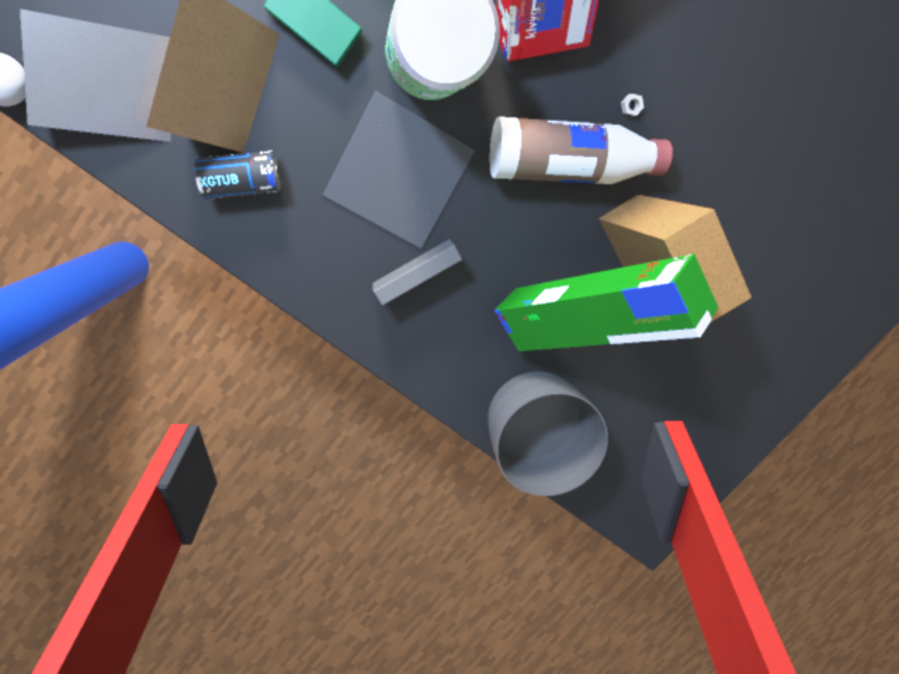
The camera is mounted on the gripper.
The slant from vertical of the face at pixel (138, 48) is 72 deg.
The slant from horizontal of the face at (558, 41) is 47 deg.
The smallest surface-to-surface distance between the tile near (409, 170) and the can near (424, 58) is 1.2 centimeters.
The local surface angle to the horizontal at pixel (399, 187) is 0 deg.
